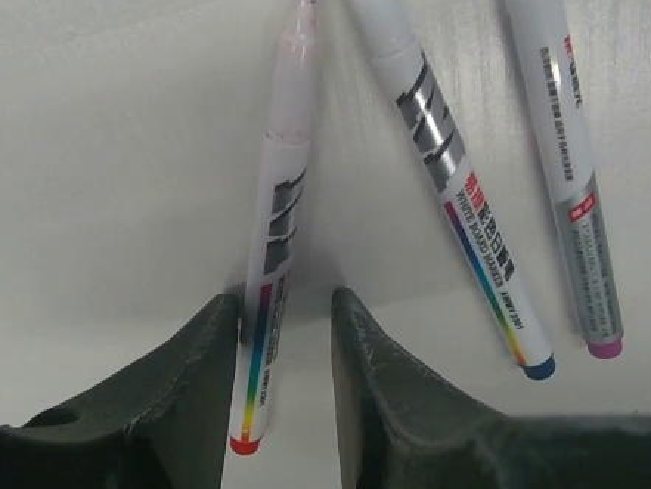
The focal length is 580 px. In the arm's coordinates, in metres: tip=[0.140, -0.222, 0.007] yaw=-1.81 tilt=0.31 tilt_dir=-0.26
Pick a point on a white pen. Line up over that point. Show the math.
White pen: at (397, 58)
Where the gripper would land: (282, 301)
Gap right in the image ≈ 0.025 m
Gap up in the image ≈ 0.064 m
Image right, in the arm's axes = (cos(yaw), sin(yaw)) = (cos(-1.81), sin(-1.81)) = (-0.237, -0.972)
Image up, in the arm's axes = (-sin(yaw), cos(yaw)) = (0.972, -0.237)
Move = gap right × image right + gap up × image up = 0.025 × (-0.237, -0.972) + 0.064 × (0.972, -0.237) = (0.056, -0.039) m
New position = tip + move = (0.140, -0.222) + (0.056, -0.039) = (0.196, -0.261) m
Length of the move = √(0.056² + (-0.039)²) = 0.068 m
Already lined up (within 0.02 m)? 0.068 ≥ 0.02, so no
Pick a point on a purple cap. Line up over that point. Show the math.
Purple cap: at (607, 350)
Where the gripper would land: (282, 301)
Gap right in the image ≈ 0.085 m
Gap up in the image ≈ -0.011 m
Image right, in the arm's axes = (cos(yaw), sin(yaw)) = (cos(-1.81), sin(-1.81)) = (-0.237, -0.972)
Image up, in the arm's axes = (-sin(yaw), cos(yaw)) = (0.972, -0.237)
Move = gap right × image right + gap up × image up = 0.085 × (-0.237, -0.972) + (-0.011) × (0.972, -0.237) = (-0.031, -0.080) m
New position = tip + move = (0.140, -0.222) + (-0.031, -0.080) = (0.109, -0.302) m
Length of the move = √((-0.031)² + (-0.080)²) = 0.086 m
Already lined up (within 0.02 m)? 0.086 ≥ 0.02, so no
